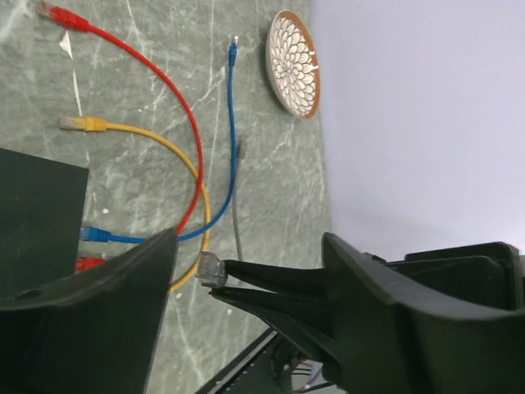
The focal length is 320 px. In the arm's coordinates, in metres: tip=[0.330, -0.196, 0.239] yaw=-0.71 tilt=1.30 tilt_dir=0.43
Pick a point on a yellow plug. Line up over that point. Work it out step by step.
Yellow plug: pixel (84, 123)
Going straight down, the gripper lands at: (51, 243)
Gap right in the image ≈ 0.019 m
Gap up in the image ≈ 0.113 m
Image right, in the arm's axes = (cos(yaw), sin(yaw)) = (cos(-0.71), sin(-0.71)) = (0.758, -0.652)
Image up, in the arm's axes = (-sin(yaw), cos(yaw)) = (0.652, 0.758)
Move = gap right * image right + gap up * image up = 0.019 * (0.758, -0.652) + 0.113 * (0.652, 0.758) = (0.088, 0.073) m
Goal = tip + move = (0.330, -0.196) + (0.088, 0.073) = (0.418, -0.123) m
Length of the move = sqrt(0.088^2 + 0.073^2) = 0.114 m
Already lined up (within 0.02 m)? 0.114 >= 0.02, so no
